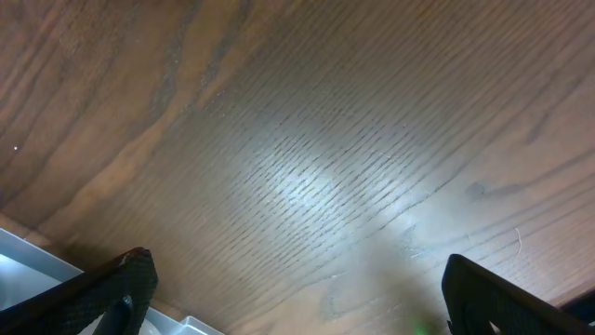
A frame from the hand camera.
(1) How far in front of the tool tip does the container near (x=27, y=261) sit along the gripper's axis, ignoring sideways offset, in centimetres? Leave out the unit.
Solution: 10.6
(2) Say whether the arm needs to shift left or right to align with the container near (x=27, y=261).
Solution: left
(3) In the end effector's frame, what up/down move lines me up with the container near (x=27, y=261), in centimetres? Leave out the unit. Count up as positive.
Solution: -9.1
